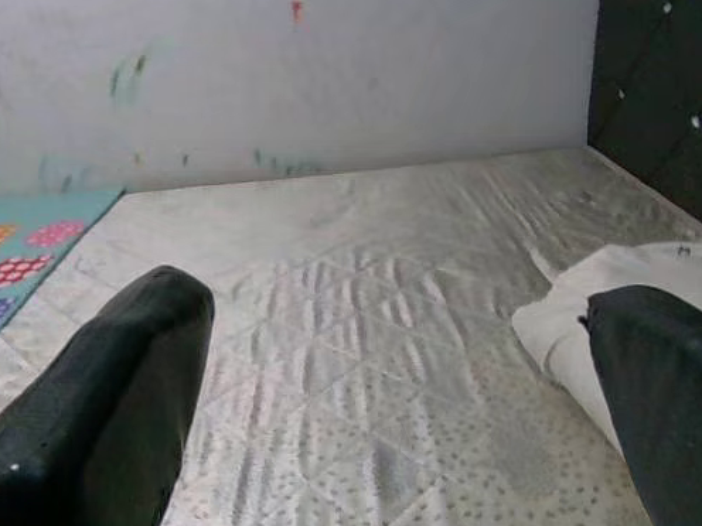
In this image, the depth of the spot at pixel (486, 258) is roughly 98.7 centimeters.
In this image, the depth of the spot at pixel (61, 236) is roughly 123.8 centimeters.
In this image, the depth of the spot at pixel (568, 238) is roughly 101.9 centimeters.
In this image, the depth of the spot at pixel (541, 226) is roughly 106.8 centimeters.
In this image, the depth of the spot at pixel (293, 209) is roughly 125.2 centimeters.
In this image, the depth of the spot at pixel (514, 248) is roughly 100.8 centimeters.
